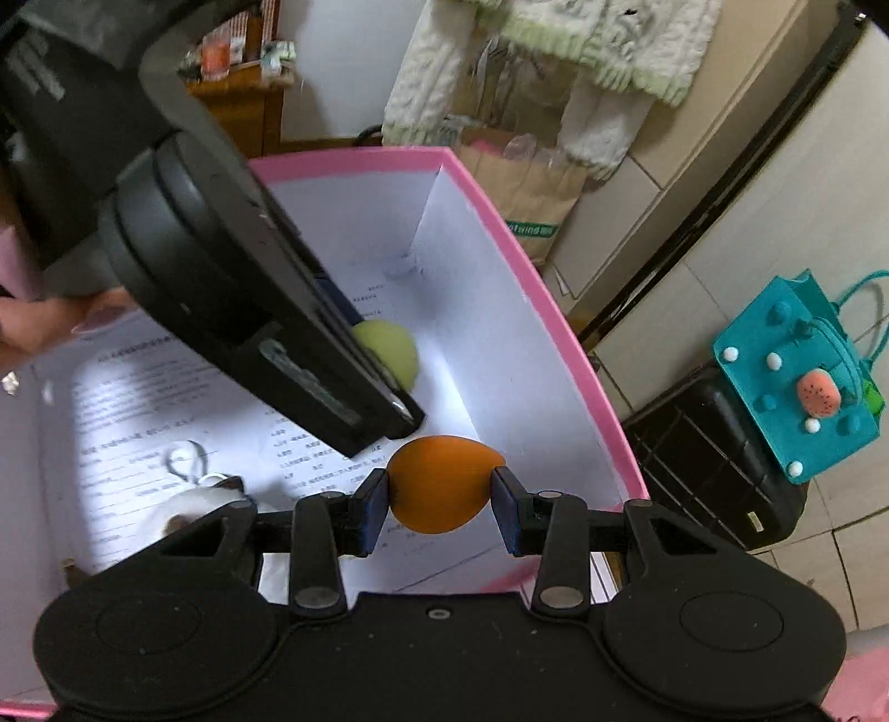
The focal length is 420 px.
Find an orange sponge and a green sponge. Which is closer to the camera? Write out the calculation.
Orange sponge: pixel (439, 477), depth ≈ 14.7 cm
Green sponge: pixel (393, 344), depth ≈ 17.7 cm
Comparison: 14.7 < 17.7
Closer: orange sponge
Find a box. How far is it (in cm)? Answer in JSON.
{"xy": [403, 229], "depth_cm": 24.8}
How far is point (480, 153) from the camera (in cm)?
75.8
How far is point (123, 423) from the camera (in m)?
0.191
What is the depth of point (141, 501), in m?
0.178
